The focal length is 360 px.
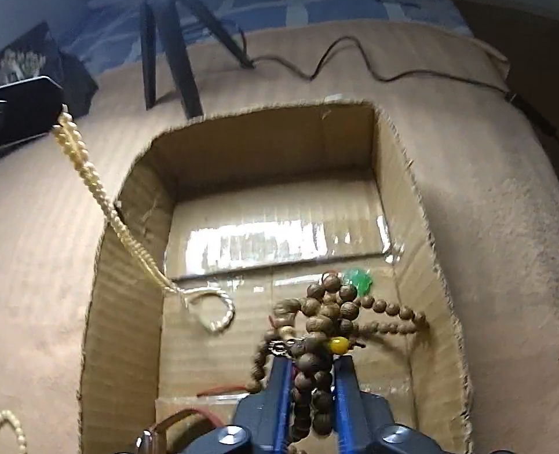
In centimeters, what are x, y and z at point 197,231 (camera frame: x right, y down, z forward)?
(-5.9, 0.3, 25.3)

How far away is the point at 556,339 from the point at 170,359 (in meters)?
0.25

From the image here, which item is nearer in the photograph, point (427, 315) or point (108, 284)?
point (427, 315)

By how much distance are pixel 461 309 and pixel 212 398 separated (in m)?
0.16

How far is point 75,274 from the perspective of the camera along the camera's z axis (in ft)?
0.88

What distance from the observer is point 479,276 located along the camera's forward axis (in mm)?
202

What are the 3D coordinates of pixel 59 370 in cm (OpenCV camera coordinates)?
(-17.3, 10.2, 22.1)

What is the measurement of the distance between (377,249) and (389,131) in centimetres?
7.4

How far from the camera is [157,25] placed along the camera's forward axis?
0.27 m

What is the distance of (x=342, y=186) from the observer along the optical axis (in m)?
0.25

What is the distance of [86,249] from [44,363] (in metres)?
0.10

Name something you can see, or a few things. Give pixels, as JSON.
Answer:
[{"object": "open cardboard box", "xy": [120, 214]}, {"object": "cream bead bracelet", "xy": [8, 446]}, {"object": "cream pearl necklace", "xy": [100, 191]}]

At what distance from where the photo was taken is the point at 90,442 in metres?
0.14

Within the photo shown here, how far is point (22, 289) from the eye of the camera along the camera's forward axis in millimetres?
275

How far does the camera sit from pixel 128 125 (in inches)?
14.85

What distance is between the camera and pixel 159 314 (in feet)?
0.73

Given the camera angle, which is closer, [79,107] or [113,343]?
[113,343]

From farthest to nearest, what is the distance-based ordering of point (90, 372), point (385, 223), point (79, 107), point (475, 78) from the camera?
point (79, 107)
point (475, 78)
point (385, 223)
point (90, 372)
